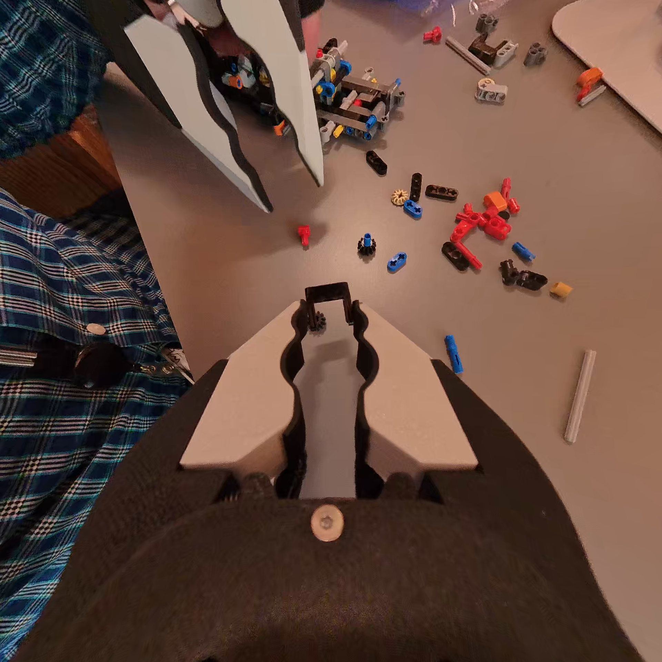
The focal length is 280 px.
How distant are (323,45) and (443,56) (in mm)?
114

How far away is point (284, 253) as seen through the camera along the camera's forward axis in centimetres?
20.8

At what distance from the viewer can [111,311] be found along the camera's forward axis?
20.2 centimetres

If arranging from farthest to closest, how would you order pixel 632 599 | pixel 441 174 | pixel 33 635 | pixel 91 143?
pixel 91 143
pixel 441 174
pixel 632 599
pixel 33 635

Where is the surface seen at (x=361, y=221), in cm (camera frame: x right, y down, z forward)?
(2.3, -8.3, 21.0)

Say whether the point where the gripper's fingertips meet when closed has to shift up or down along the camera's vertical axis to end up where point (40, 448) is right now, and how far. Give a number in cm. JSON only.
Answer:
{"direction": "down", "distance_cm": 8.0}

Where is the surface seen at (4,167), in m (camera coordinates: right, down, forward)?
(-0.553, -0.277, 0.470)

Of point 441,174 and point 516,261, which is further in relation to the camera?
point 441,174

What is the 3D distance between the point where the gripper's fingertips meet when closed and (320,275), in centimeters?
5.5

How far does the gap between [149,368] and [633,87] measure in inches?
16.92

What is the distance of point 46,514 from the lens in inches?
6.11

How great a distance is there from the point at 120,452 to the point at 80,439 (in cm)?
2.5

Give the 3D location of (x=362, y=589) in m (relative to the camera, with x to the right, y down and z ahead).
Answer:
(0.005, 0.039, 0.042)

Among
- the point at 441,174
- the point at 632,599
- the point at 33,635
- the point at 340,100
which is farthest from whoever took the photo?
the point at 340,100

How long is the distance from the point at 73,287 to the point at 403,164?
25.6cm

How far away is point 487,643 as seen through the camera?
3.8cm

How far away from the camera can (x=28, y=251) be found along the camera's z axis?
0.570 feet

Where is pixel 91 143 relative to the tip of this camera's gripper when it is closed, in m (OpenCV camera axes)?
(-0.456, -0.342, 0.376)

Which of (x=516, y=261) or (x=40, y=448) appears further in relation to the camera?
(x=516, y=261)

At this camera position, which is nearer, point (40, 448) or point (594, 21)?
point (40, 448)

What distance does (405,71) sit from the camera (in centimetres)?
24.8

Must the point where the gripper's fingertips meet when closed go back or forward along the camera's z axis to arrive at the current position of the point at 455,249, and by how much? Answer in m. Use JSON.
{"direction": "forward", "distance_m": 0.040}

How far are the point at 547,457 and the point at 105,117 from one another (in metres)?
0.451

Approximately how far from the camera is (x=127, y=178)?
9.58 inches

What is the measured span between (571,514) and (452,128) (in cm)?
27.5

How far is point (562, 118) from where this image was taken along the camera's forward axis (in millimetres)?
218

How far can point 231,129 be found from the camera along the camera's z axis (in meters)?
0.165
